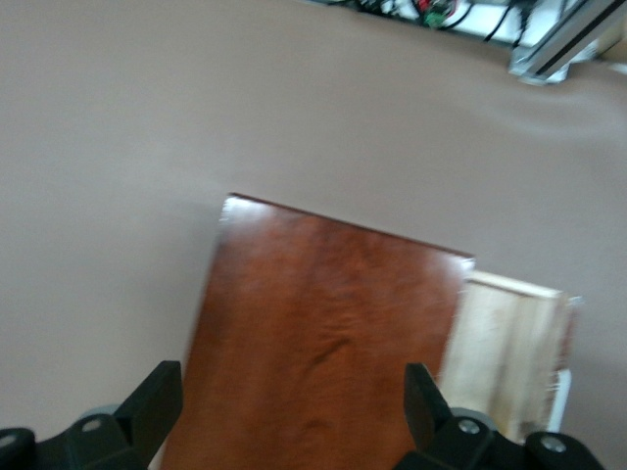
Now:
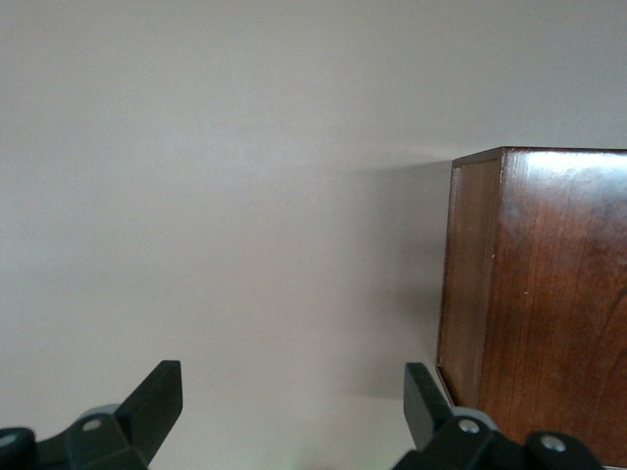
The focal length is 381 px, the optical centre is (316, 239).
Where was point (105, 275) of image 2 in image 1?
out of view
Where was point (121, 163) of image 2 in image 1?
out of view
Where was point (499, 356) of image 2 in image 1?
[189, 403]
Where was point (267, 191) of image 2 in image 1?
[93, 202]
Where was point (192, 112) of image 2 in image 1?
[44, 112]
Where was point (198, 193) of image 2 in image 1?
[28, 188]
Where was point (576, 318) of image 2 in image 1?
[269, 378]
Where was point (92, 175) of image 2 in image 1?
out of view
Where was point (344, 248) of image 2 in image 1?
[151, 273]
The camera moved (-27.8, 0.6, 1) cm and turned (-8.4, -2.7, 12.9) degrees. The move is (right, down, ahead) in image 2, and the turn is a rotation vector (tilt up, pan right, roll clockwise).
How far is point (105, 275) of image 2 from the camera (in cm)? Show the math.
Match in image 1: out of view, so can't triangulate
Estimated depth ≈ 68.3 cm
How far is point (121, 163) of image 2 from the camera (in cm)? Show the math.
Match in image 1: out of view, so can't triangulate
Estimated depth ≈ 65.1 cm
